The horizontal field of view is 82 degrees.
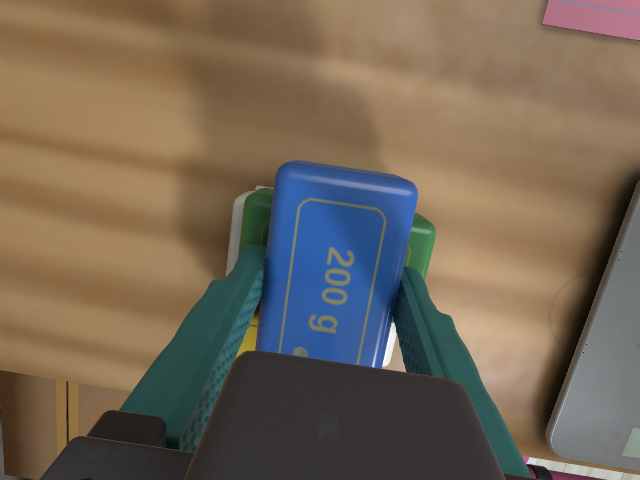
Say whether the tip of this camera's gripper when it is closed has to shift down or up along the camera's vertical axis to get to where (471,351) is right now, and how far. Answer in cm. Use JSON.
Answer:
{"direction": "down", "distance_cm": 6.8}

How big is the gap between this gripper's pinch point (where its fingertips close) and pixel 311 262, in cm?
2.7

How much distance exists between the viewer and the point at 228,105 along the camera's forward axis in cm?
23.9

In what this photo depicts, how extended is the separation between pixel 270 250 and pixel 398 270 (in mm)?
50

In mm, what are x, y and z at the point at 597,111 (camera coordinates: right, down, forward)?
(173, -80, 231)

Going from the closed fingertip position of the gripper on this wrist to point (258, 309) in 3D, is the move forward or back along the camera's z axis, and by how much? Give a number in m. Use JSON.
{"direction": "forward", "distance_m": 0.021}

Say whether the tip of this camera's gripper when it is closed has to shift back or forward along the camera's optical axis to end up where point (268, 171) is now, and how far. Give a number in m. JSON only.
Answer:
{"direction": "forward", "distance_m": 0.080}

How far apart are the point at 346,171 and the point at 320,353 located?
0.243 feet

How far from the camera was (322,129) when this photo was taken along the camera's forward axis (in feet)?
0.788

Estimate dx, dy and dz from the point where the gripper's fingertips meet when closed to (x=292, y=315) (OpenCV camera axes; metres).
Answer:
(-0.016, 0.016, -0.020)

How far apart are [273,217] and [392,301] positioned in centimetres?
5.7

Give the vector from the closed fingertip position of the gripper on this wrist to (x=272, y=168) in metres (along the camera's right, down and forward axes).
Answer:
(-0.037, -0.062, 0.079)

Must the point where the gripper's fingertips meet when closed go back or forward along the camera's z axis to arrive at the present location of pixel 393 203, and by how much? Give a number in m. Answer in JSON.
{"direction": "back", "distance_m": 0.032}

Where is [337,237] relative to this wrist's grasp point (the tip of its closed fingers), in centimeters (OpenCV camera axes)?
(0.2, -1.6, -2.8)

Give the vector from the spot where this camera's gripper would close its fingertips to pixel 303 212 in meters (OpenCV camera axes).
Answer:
(-0.011, -0.025, -0.030)

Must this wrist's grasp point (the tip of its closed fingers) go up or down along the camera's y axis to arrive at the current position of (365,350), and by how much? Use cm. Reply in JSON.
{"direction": "down", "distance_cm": 3.0}

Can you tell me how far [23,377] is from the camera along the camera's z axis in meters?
0.853

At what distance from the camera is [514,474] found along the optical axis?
73 mm

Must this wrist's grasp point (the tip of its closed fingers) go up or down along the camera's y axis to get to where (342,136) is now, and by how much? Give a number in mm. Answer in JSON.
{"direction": "up", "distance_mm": 82}

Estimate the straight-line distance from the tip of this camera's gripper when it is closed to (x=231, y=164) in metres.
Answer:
0.121
